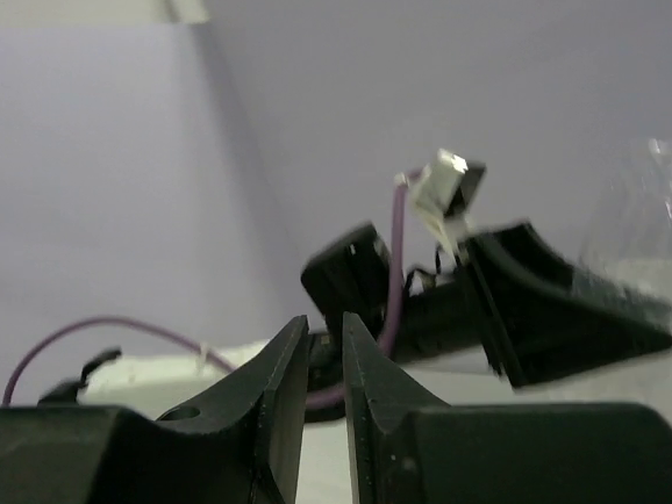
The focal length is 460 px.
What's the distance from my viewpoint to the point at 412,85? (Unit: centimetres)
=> 80.1 centimetres
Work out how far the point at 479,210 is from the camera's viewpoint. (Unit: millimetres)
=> 822 millimetres
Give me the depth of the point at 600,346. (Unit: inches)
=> 9.8 inches
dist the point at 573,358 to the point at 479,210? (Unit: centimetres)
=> 59.4 centimetres
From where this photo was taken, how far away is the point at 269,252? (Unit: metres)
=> 1.114 metres
